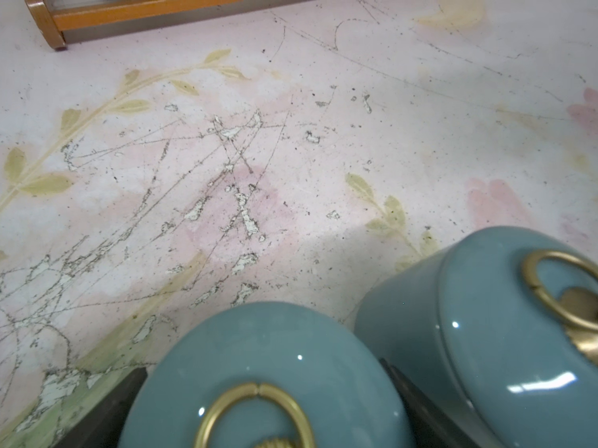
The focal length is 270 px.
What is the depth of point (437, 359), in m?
0.083
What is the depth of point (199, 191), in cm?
18.1
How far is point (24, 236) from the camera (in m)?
0.156
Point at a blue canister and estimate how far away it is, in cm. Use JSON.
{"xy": [267, 389], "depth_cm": 5.8}
